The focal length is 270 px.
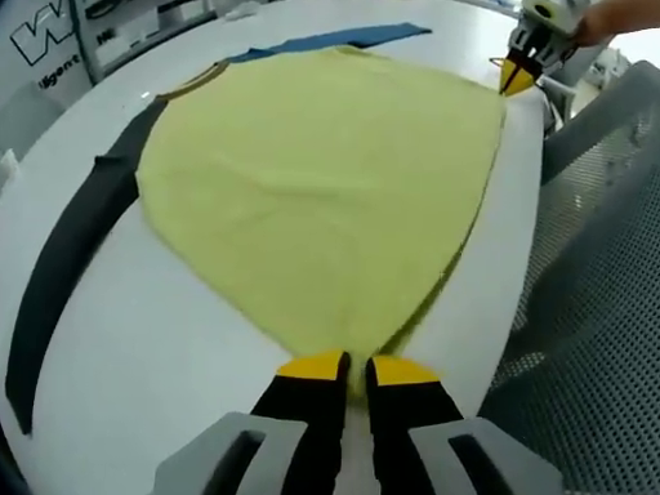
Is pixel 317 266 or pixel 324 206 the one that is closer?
pixel 317 266

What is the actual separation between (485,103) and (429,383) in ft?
1.02

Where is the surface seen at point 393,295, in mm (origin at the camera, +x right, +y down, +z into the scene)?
(34, 26, 143)

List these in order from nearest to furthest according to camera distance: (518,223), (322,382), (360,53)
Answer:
(322,382)
(518,223)
(360,53)

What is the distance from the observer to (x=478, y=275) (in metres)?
0.15

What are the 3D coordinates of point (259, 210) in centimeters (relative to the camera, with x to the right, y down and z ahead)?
(-4.8, -2.4, 18.0)

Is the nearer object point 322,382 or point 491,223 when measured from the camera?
point 322,382

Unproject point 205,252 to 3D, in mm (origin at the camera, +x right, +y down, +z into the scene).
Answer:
(-81, 4, 166)

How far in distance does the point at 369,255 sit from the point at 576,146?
24.6 cm

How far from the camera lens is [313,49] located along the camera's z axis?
1.154 feet

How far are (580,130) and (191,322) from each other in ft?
1.22

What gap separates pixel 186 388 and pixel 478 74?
48.5cm

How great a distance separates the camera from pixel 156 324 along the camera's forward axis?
142 mm

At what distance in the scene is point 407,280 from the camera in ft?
0.48

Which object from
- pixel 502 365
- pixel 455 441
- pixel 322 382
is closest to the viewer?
pixel 455 441

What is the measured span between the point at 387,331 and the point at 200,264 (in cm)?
11.9

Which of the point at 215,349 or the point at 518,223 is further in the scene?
the point at 518,223

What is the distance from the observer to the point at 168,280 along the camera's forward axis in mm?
158

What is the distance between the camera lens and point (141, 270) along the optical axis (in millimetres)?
163

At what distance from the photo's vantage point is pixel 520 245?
153mm

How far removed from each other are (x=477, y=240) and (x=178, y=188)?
0.23 m

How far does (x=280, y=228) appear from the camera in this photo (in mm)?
171

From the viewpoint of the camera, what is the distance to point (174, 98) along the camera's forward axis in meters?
0.30
